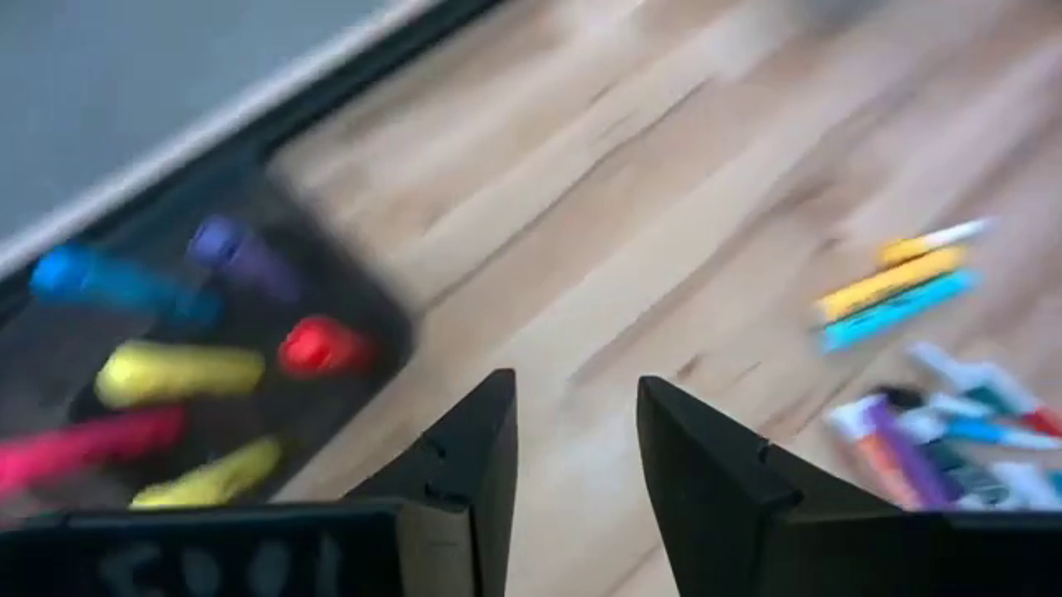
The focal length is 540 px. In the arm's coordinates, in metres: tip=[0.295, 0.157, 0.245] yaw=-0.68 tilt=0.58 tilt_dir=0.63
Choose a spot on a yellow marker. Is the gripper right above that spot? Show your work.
Yellow marker: at (208, 486)
Spot straight below the gripper: (491, 413)
Error right in the image ≈ -0.131 m
Error up in the image ≈ -0.032 m
Image right, in the arm's axes = (cos(yaw), sin(yaw)) = (cos(-0.68), sin(-0.68)) = (0.778, -0.629)
Image up, in the arm's axes = (-sin(yaw), cos(yaw)) = (0.629, 0.778)
Move = error right · image right + error up · image up = -0.131 · (0.778, -0.629) + (-0.032) · (0.629, 0.778) = (-0.122, 0.058) m
New position = tip + move = (0.295, 0.157) + (-0.122, 0.058) = (0.173, 0.215) m
Length of the move = √((-0.122)² + 0.058²) = 0.135 m
Lined up (within 0.02 m)? 0.135 ≥ 0.02, so no
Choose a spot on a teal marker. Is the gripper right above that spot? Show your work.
Teal marker: at (872, 322)
Spot straight below the gripper: (491, 413)
Error right in the image ≈ 0.260 m
Error up in the image ≈ 0.060 m
Image right, in the arm's axes = (cos(yaw), sin(yaw)) = (cos(-0.68), sin(-0.68)) = (0.778, -0.629)
Image up, in the arm's axes = (-sin(yaw), cos(yaw)) = (0.629, 0.778)
Move = error right · image right + error up · image up = 0.260 · (0.778, -0.629) + 0.060 · (0.629, 0.778) = (0.240, -0.117) m
New position = tip + move = (0.295, 0.157) + (0.240, -0.117) = (0.535, 0.040) m
Length of the move = √(0.240² + (-0.117)²) = 0.267 m
Lined up (within 0.02 m)? 0.267 ≥ 0.02, so no
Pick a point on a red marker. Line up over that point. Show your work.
Red marker: at (42, 456)
Spot straight below the gripper: (491, 413)
Error right in the image ≈ -0.188 m
Error up in the image ≈ -0.018 m
Image right, in the arm's axes = (cos(yaw), sin(yaw)) = (cos(-0.68), sin(-0.68)) = (0.778, -0.629)
Image up, in the arm's axes = (-sin(yaw), cos(yaw)) = (0.629, 0.778)
Move = error right · image right + error up · image up = -0.188 · (0.778, -0.629) + (-0.018) · (0.629, 0.778) = (-0.158, 0.104) m
New position = tip + move = (0.295, 0.157) + (-0.158, 0.104) = (0.137, 0.261) m
Length of the move = √((-0.158)² + 0.104²) = 0.189 m
Lined up to begin with (within 0.02 m)? 0.189 ≥ 0.02, so no
